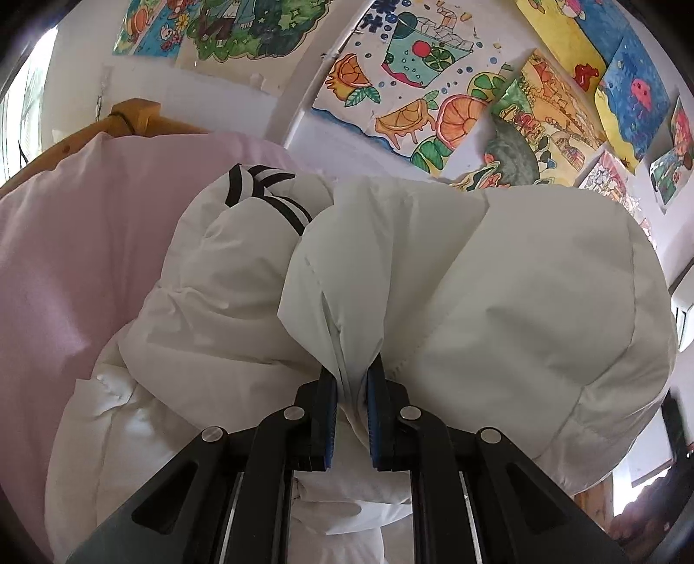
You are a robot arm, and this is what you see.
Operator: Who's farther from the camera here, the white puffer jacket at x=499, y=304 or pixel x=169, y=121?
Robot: Pixel x=169, y=121 is the farther one.
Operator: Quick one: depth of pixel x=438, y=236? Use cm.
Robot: That's 14.0 centimeters.
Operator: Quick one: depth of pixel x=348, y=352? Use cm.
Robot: Roughly 11.2 centimeters.
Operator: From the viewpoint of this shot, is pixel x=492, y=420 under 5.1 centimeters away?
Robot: nope
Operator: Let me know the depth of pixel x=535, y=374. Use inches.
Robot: Approximately 4.5 inches.
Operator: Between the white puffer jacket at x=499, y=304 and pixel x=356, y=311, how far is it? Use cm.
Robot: 7.5 centimeters or so.
